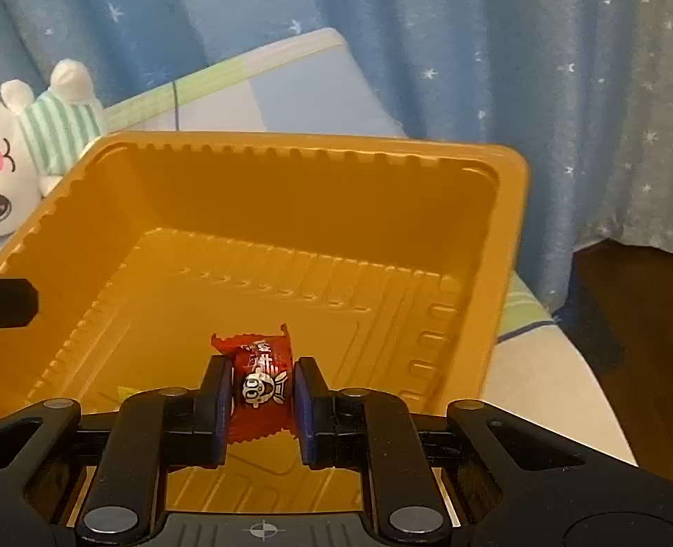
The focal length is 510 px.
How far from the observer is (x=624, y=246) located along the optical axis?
1155mm

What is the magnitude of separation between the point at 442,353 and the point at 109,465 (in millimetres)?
191

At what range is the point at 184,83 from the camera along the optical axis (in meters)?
0.503

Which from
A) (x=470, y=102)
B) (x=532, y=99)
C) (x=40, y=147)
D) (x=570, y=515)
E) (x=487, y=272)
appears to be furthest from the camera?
(x=470, y=102)

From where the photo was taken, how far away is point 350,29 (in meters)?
0.633

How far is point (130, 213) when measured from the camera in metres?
0.336

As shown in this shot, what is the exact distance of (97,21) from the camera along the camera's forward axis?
52.8 cm

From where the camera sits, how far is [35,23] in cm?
46.6

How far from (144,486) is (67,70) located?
40.3 centimetres

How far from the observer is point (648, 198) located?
1.020 m

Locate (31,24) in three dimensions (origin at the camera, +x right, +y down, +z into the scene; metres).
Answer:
(-0.335, -0.280, 0.465)

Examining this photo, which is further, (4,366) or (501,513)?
(4,366)

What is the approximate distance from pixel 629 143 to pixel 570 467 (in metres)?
1.095

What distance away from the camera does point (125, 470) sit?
2.61 inches

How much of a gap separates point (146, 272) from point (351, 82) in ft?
0.770

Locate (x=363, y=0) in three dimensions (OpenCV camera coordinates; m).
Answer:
(0.044, -0.350, 0.612)

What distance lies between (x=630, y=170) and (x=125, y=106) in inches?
39.42

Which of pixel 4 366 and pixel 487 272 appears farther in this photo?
pixel 4 366

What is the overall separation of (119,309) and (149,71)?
42.7cm

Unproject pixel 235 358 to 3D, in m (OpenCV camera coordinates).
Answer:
(-0.027, 0.023, 0.138)

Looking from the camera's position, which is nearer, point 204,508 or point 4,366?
point 204,508

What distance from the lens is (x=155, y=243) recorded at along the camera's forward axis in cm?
33.8

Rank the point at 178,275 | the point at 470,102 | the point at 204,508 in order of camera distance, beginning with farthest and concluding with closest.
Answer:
the point at 470,102, the point at 178,275, the point at 204,508
